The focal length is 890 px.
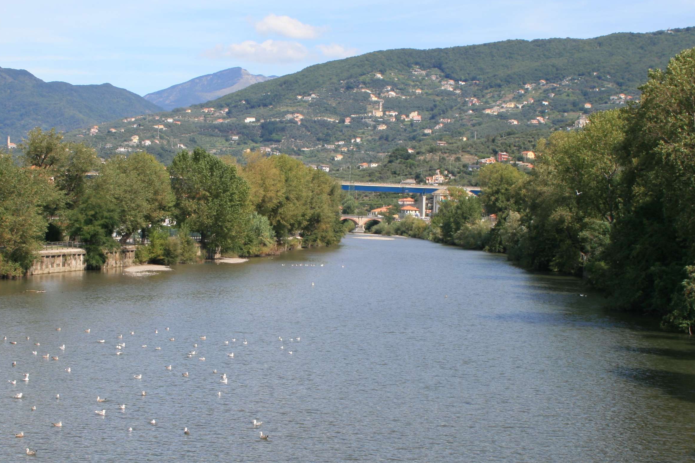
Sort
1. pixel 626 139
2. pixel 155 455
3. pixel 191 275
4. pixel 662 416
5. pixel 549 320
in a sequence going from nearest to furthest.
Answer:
pixel 155 455
pixel 662 416
pixel 549 320
pixel 626 139
pixel 191 275

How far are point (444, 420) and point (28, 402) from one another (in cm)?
1220

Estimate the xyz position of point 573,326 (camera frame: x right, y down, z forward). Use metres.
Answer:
(11.10, 4.71, 44.09)

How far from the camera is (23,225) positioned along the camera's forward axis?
61593mm

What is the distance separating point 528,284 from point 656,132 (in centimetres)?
2410

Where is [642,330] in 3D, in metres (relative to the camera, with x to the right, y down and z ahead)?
(14.34, 4.85, 43.75)

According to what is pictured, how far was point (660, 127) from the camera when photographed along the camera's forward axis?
1746 inches

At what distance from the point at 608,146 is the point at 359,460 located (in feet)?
164

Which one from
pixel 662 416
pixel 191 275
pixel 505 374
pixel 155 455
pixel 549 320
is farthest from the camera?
pixel 191 275

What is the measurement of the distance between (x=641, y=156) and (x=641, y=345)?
50.8 feet

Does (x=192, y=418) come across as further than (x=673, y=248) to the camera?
No

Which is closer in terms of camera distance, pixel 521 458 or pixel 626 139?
pixel 521 458

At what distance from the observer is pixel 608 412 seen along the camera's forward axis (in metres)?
26.8

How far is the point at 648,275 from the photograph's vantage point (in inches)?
1915

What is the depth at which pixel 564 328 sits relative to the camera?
43529mm

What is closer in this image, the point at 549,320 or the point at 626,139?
the point at 549,320

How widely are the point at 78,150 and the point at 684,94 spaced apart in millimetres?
52657

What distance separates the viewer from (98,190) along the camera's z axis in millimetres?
73728

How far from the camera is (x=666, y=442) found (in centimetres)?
2358

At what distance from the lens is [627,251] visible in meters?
51.0

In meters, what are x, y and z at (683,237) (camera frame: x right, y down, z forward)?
(16.51, 0.31, 44.51)

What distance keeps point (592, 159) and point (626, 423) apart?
4476cm

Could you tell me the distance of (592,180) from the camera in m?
67.3
